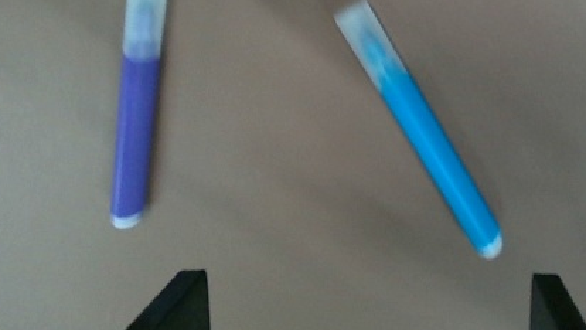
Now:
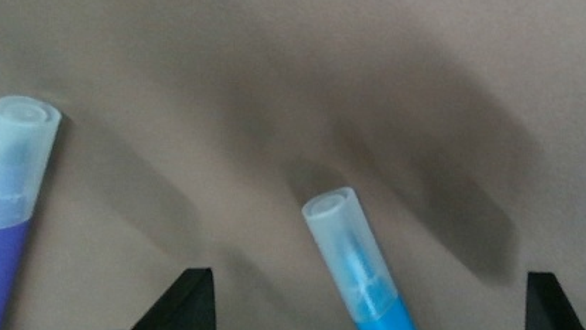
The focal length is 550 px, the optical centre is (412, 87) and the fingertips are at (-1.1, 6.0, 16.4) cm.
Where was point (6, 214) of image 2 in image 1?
[146, 51]
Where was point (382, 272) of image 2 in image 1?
[393, 56]
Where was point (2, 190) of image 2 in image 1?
[141, 33]
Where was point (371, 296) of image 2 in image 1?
[387, 71]
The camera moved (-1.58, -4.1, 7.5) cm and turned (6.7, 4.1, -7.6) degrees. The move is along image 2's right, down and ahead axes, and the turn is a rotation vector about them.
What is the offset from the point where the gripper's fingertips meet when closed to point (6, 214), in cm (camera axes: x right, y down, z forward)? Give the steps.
In image 1: (146, 51)
Lens distortion: small
Corrected for the turn = (146, 51) rotated by (-6.7, -4.1, 7.6) degrees = (100, 76)
Shift in y = 76 - 214 = -138 px
Pixels from centre = 76 - 87 = -11 px
Depth = (focal length * move down - pixels from centre * move ahead) / shift = (550 * (-4.1) - (-11) * 7.5) / (-138) = (-2255 - (-82.5)) / (-138) = -2172.5 / (-138) = 15.7 cm
Right of the camera = (x - centre x) * depth / focal length = (6 - 412) * 15.7 / 550 = -11.6 cm
Down from the camera = (y - centre y) * depth / focal length = (214 - 87) * 15.7 / 550 = 3.6 cm
From the fingertips = (right, down, depth) - fingertips = (-11.6, 3.6, 15.7) - (-1.1, 6.0, 16.4) = (-10.5, -2.4, -0.7) cm
Between the fingers? no
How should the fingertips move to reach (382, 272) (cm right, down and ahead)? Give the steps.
In image 1: (393, 56)
Lens distortion: small
Corrected for the turn = (393, 56) rotated by (-6.7, -4.1, 7.6) degrees = (354, 115)
Shift in y = 115 - 272 = -157 px
Pixels from centre = 115 - 87 = 28 px
Depth = (focal length * move down - pixels from centre * move ahead) / shift = (550 * (-4.1) - 28 * 7.5) / (-157) = (-2255 - 210) / (-157) = -2465 / (-157) = 15.7 cm
Right of the camera = (x - centre x) * depth / focal length = (382 - 412) * 15.7 / 550 = -0.9 cm
Down from the camera = (y - centre y) * depth / focal length = (272 - 87) * 15.7 / 550 = 5.3 cm
From the fingertips = (right, down, depth) - fingertips = (-0.9, 5.3, 15.7) - (-1.1, 6.0, 16.4) = (0.2, -0.7, -0.7) cm
Between the fingers? yes
